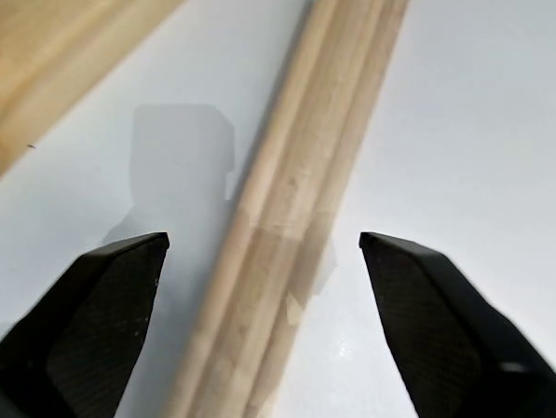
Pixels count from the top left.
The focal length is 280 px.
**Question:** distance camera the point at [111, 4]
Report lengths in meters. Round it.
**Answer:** 0.13 m.

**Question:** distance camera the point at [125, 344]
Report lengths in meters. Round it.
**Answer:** 0.07 m.

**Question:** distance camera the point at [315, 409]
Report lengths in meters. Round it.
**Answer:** 0.11 m.

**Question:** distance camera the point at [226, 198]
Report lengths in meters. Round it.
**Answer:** 0.14 m.

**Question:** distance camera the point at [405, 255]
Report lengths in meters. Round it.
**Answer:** 0.07 m.

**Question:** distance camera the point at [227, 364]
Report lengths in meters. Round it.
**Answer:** 0.10 m.

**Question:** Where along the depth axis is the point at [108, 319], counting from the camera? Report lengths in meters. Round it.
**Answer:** About 0.06 m from the camera.

